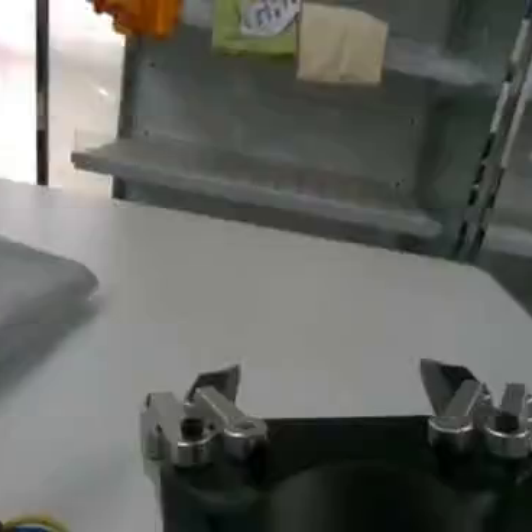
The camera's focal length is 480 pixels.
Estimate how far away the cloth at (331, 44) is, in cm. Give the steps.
True size ~ 18.2 cm
Edges: (301, 41), (383, 50)
Apparent size = sqrt((383 - 301)**2 + (50 - 41)**2) = 82 px
Distance = focal length * true size / apparent size = 480 * 18.2 / 82 = 106.5 cm
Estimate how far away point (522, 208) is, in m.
1.549
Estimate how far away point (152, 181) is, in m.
1.133
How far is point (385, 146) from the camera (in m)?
1.487
